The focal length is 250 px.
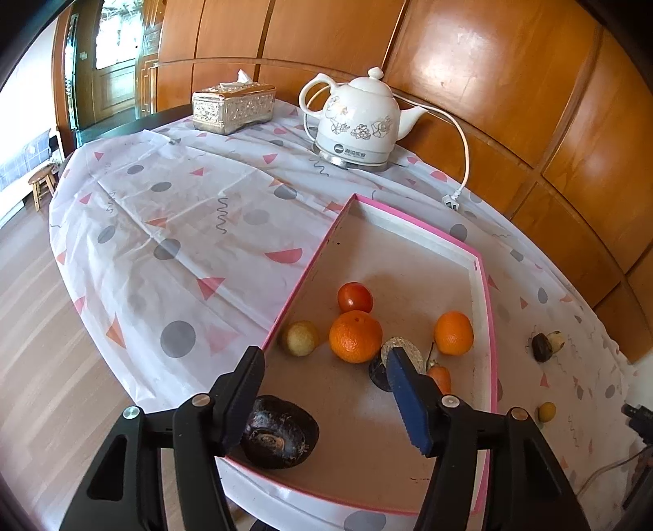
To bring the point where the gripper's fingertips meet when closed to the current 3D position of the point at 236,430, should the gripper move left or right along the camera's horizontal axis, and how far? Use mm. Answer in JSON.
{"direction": "left", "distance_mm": 27}

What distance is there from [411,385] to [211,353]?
0.147 m

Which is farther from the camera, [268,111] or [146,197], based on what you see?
[268,111]

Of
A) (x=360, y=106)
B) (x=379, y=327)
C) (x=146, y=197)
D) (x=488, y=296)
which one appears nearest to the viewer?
(x=379, y=327)

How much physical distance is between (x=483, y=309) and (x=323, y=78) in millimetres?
451

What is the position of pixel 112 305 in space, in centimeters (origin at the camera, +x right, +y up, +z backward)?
(-20.2, -2.0, -17.6)

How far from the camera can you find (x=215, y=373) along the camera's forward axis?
162mm

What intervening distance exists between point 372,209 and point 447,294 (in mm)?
138

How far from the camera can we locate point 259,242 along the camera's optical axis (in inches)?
9.96

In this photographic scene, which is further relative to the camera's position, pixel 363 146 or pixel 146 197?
pixel 363 146

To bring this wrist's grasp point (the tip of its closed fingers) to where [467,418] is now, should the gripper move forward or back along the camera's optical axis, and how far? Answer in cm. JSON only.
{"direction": "back", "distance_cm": 7.1}

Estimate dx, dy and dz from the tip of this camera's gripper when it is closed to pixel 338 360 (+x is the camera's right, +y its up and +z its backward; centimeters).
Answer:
(1.1, -2.4, -5.7)

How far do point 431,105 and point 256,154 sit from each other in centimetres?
37.4

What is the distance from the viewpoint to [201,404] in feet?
0.216

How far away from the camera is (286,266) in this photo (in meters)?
0.239

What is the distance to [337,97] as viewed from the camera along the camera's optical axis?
1.144 ft

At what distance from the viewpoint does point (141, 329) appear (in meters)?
0.167

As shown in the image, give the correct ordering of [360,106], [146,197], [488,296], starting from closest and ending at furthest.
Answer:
[488,296], [146,197], [360,106]

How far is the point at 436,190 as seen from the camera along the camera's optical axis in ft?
1.478

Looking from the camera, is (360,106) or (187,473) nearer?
(187,473)

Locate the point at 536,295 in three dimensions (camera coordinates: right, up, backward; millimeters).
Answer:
(384, -20, -335)

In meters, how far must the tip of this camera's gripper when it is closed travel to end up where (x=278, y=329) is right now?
0.051

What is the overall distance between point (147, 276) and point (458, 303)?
0.325 meters

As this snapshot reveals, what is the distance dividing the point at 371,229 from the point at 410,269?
0.071 metres

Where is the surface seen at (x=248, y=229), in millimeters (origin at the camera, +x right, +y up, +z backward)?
(-83, 60, -262)

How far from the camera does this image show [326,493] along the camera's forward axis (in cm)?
12.3

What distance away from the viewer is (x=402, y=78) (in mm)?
380
